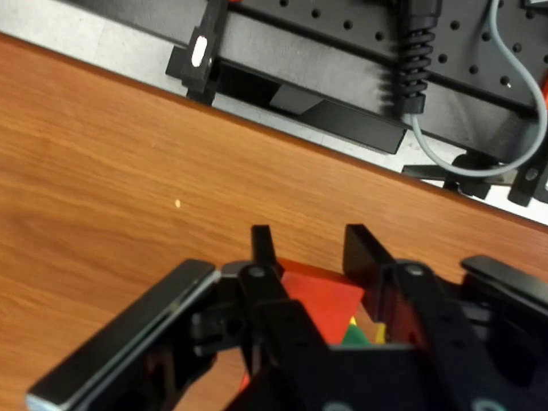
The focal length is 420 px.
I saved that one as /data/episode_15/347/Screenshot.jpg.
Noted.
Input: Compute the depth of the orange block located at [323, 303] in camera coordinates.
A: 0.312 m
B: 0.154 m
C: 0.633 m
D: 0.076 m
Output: B
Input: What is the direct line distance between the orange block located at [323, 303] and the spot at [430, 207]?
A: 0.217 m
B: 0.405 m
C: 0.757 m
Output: A
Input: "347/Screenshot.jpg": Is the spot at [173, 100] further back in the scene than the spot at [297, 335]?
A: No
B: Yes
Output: B
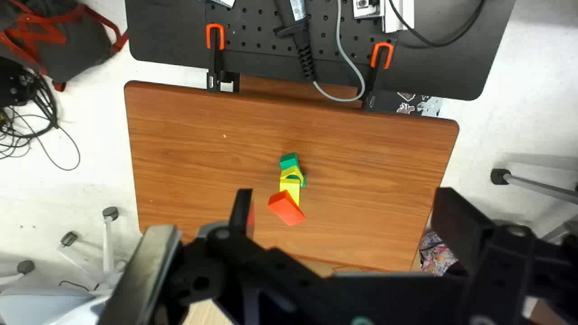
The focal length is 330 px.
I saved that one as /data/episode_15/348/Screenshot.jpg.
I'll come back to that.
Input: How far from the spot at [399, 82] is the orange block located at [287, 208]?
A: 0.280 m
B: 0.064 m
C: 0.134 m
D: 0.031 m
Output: A
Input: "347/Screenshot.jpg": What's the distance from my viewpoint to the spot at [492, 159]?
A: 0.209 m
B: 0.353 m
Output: B
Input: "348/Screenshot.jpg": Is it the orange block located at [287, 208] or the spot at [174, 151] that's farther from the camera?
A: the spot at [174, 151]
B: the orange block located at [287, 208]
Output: A
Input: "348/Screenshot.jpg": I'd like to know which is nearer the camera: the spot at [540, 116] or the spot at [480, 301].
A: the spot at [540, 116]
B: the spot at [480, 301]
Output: B
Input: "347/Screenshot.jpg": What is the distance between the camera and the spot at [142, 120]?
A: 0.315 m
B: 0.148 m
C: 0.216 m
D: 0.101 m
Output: A
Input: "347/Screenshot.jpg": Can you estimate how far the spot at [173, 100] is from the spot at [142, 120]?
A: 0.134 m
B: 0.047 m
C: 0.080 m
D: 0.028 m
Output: D
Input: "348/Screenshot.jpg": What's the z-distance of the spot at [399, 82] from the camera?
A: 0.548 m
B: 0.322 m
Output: A
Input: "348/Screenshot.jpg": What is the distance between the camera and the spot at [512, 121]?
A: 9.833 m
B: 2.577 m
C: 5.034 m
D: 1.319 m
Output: D
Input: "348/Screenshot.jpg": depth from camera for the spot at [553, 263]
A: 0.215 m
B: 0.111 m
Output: B
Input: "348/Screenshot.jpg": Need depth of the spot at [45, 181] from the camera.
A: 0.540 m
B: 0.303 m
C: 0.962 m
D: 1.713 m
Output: D
